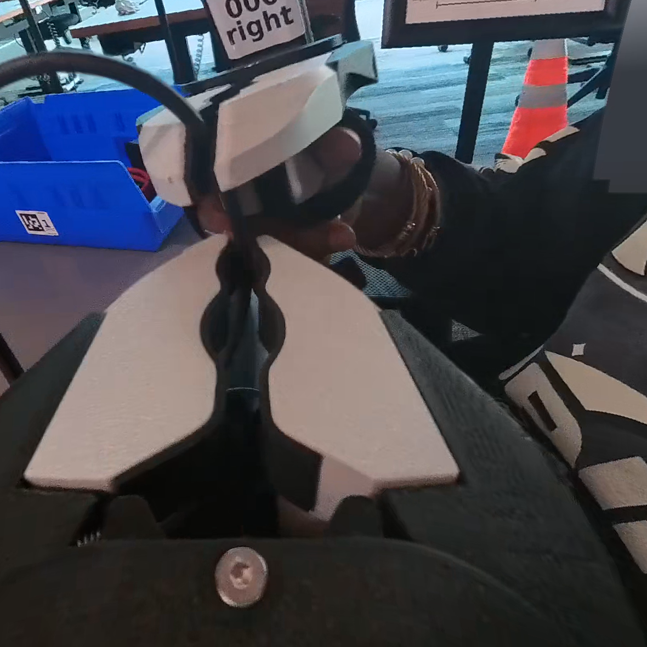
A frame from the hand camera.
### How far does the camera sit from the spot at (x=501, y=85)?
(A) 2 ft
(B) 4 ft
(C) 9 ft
(C)

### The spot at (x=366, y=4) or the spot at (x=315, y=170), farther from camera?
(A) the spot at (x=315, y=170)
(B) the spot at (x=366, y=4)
(B)

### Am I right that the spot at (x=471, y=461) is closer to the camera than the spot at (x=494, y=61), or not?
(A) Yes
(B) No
(A)

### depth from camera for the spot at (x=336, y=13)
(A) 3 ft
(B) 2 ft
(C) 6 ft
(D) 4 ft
(C)

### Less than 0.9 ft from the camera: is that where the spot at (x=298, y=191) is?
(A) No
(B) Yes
(B)

